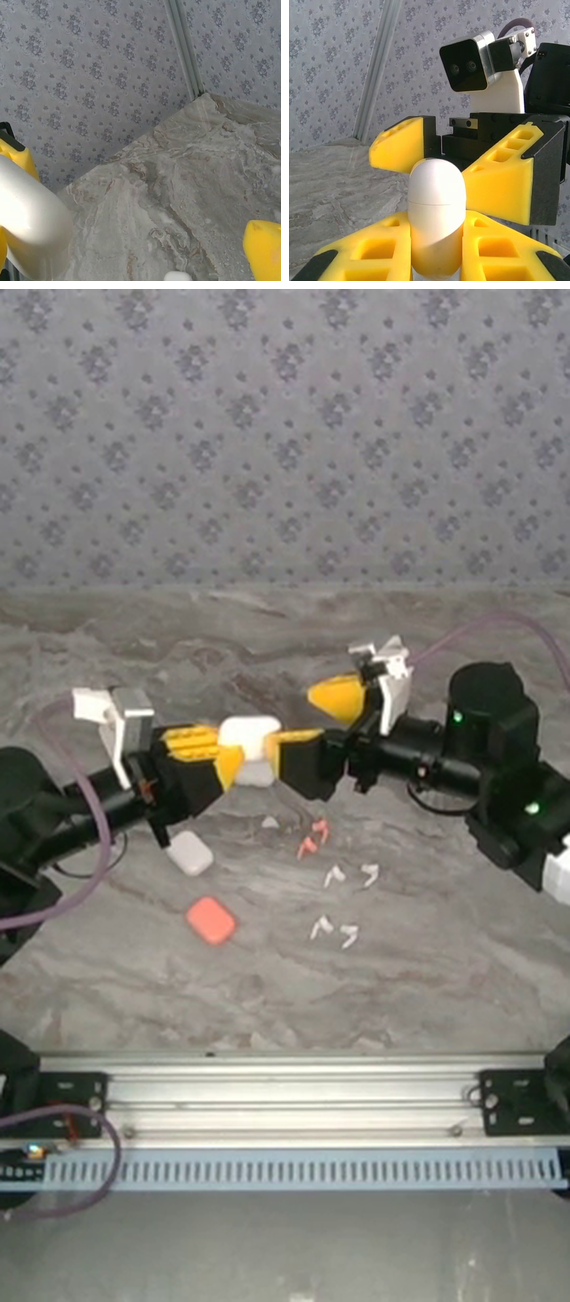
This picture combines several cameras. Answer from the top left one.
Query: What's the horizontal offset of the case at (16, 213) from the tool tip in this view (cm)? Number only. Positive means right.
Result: -3.9
